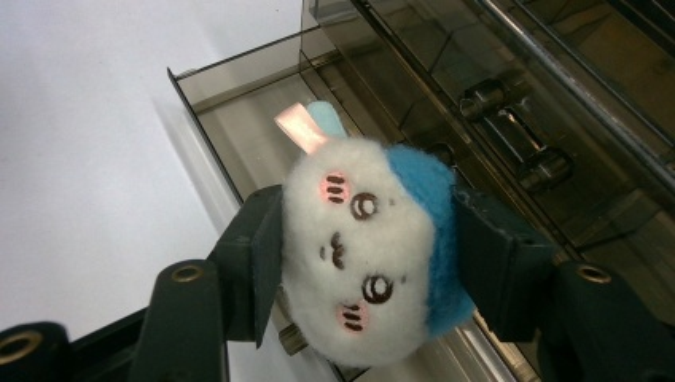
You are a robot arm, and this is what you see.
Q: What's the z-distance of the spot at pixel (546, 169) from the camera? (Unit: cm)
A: 8.7 cm.
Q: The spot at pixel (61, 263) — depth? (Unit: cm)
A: 14.4 cm.
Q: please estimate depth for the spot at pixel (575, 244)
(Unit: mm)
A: 97 mm.
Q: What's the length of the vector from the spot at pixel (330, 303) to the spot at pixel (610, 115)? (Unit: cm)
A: 7.4 cm.
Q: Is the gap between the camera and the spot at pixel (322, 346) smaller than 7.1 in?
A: Yes.
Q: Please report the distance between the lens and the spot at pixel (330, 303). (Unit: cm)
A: 7.7 cm.
